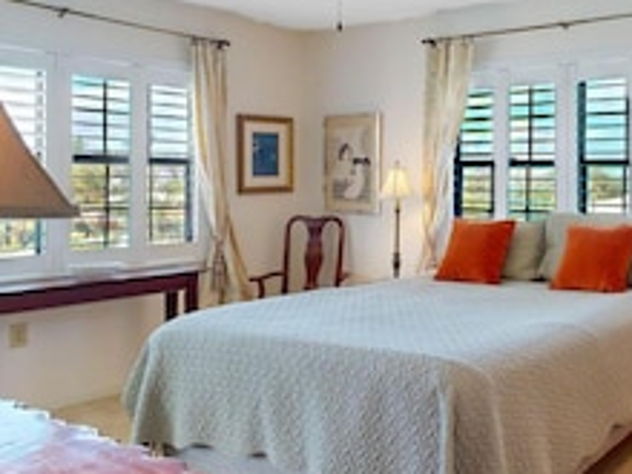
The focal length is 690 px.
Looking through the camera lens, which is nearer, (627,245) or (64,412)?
(627,245)

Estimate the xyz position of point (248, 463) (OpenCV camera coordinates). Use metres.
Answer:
(-0.20, 0.83, 2.81)

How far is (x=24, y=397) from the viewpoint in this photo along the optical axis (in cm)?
450

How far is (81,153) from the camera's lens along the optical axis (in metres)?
4.58

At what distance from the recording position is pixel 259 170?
5.33 m

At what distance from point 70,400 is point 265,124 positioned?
215 cm

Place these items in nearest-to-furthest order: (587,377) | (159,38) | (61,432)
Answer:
(61,432)
(587,377)
(159,38)

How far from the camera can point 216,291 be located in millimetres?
5029

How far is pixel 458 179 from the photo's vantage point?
4603 mm

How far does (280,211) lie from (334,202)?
16.3 inches

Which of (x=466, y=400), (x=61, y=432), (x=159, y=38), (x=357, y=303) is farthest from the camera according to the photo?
(x=159, y=38)

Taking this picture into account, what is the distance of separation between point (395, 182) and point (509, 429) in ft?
8.36

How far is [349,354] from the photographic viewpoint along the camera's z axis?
2.39 m

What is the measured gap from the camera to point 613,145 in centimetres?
375

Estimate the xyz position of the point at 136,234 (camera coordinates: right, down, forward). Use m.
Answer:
(-1.03, -0.05, 4.81)

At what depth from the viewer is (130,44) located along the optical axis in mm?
4644

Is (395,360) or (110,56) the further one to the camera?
(110,56)

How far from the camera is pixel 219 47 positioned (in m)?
4.92

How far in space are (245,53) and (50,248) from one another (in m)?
1.81

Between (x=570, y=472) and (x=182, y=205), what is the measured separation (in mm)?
3287

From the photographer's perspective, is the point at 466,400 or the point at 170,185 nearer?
the point at 466,400

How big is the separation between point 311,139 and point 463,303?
268 cm

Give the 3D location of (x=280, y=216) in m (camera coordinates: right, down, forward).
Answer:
(-0.19, -0.17, 5.50)
